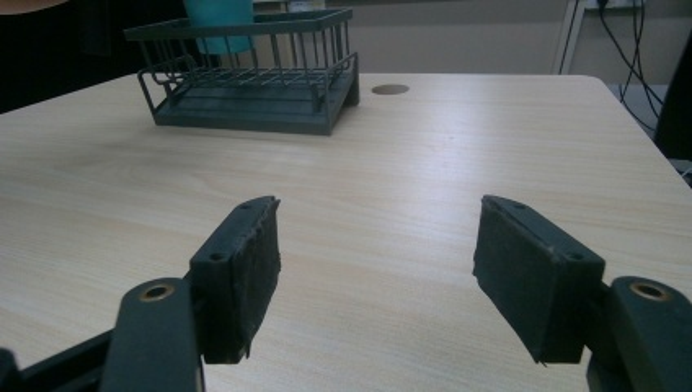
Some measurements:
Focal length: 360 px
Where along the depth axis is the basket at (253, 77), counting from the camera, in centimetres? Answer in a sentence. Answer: In this image, the depth of the basket at (253, 77) is roughly 46.3 centimeters.
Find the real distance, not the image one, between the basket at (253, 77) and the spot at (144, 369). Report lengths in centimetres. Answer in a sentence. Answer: Measured point to point, the basket at (253, 77) and the spot at (144, 369) are 46.3 centimeters apart.
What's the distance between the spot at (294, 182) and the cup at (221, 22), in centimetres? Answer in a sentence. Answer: The segment joining the spot at (294, 182) and the cup at (221, 22) has a length of 20.8 centimeters.
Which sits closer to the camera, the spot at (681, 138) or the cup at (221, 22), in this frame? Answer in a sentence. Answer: Between the spot at (681, 138) and the cup at (221, 22), the one more in the foreground is the cup at (221, 22).
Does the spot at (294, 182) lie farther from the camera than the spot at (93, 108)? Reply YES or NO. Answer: NO
